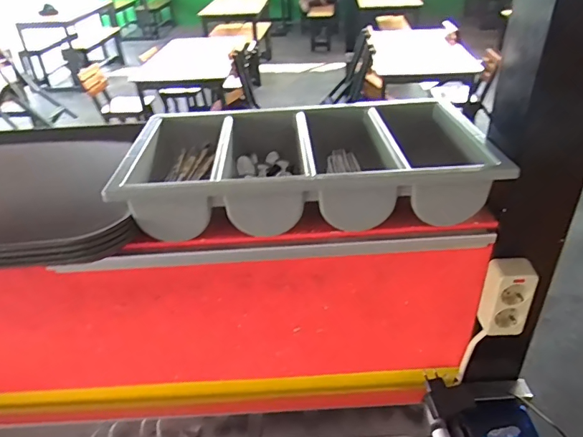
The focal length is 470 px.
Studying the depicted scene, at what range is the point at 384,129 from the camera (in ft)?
2.31

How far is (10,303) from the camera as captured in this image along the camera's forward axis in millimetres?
684

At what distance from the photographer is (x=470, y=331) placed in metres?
0.76

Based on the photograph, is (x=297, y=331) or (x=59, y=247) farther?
(x=297, y=331)

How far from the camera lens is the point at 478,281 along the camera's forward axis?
70.0 centimetres

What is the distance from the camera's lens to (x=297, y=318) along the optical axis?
71.8 centimetres

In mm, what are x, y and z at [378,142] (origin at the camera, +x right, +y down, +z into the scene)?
(128, -112, 683)

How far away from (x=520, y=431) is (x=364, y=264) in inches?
14.34

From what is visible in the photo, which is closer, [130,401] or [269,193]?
[269,193]

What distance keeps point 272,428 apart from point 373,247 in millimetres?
442

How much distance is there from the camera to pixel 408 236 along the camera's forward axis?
0.62 meters

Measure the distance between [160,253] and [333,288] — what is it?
25.3cm

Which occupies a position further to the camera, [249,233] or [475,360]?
[475,360]

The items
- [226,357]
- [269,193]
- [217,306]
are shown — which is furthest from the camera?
[226,357]

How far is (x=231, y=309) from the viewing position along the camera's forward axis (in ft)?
2.31

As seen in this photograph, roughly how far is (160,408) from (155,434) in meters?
0.07

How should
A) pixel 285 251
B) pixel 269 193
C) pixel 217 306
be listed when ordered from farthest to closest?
pixel 217 306 → pixel 285 251 → pixel 269 193

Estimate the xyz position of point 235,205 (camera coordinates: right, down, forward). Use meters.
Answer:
(-0.071, -0.017, 0.589)

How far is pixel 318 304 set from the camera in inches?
27.70

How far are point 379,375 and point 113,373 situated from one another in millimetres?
449

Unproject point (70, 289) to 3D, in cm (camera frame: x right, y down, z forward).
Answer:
(-32.0, 10.3, 67.6)

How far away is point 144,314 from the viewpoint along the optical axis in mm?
704

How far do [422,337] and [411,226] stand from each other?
0.24m
